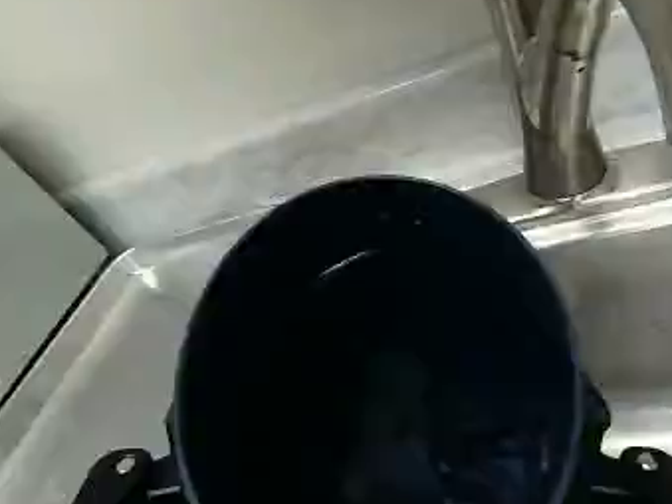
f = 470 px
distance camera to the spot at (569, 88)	24 cm
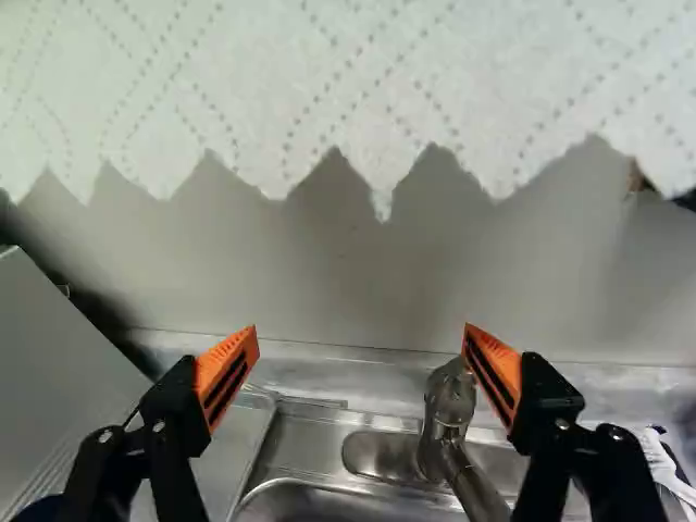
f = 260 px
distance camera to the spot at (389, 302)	34 cm
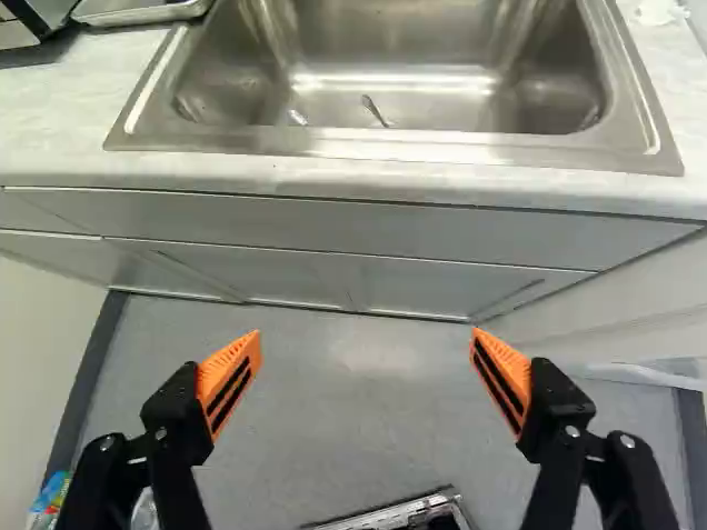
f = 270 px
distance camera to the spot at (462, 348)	104 cm
